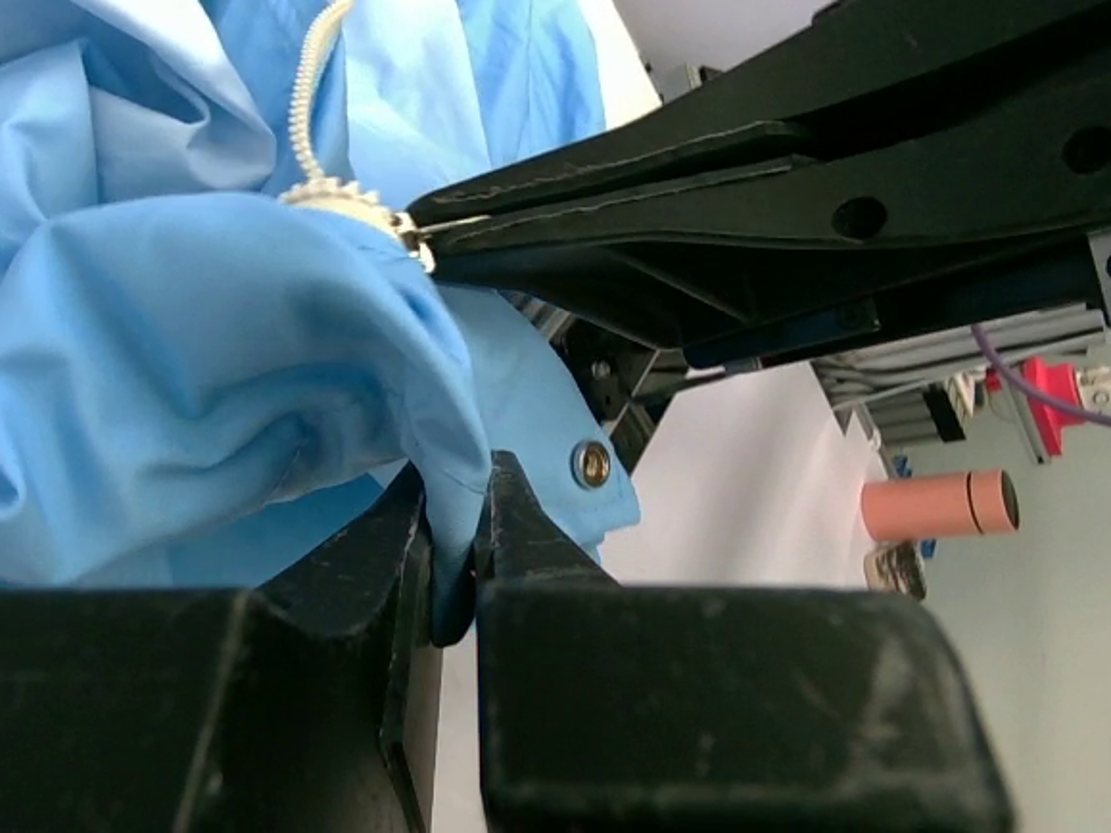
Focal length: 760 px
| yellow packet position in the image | Not visible |
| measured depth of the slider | 14.5 cm |
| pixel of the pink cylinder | (933, 509) |
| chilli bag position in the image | No chilli bag in this image |
